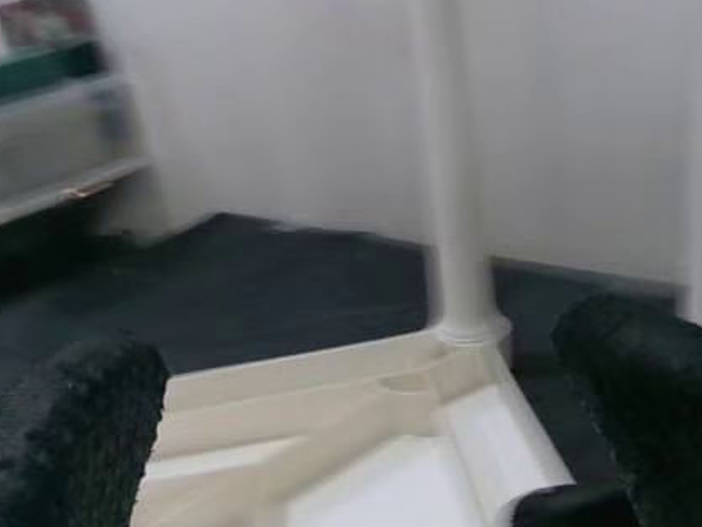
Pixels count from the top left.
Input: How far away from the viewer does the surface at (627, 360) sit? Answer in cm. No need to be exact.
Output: roughly 8 cm
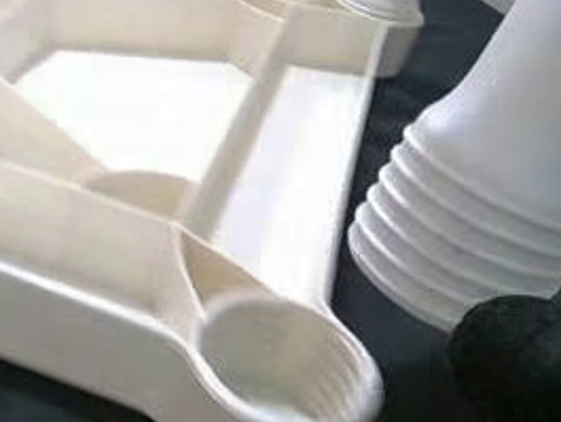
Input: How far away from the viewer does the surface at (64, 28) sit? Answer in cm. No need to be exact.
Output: roughly 43 cm
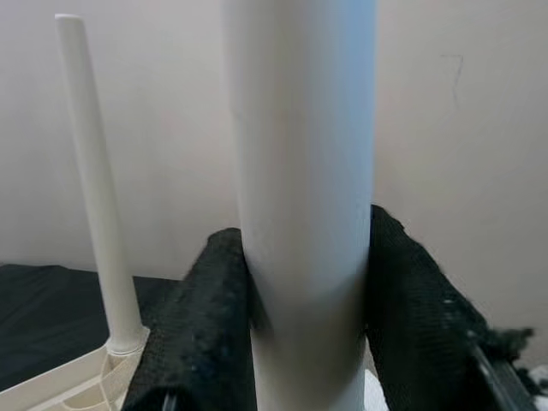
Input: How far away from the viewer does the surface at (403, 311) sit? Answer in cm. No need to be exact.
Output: roughly 6 cm
